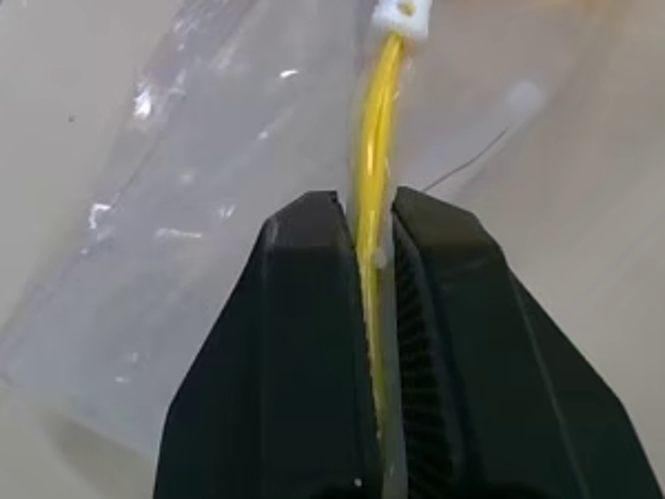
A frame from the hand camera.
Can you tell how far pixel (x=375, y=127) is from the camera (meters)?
Somewhere near 0.100 m.

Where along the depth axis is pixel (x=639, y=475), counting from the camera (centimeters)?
6.6 cm, roughly.

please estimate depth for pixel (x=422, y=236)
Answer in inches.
Around 3.2 in.

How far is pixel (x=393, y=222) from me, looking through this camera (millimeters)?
Depth: 89 mm.

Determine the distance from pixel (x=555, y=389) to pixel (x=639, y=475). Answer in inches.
Just about 0.3 in.

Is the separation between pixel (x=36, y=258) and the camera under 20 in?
yes

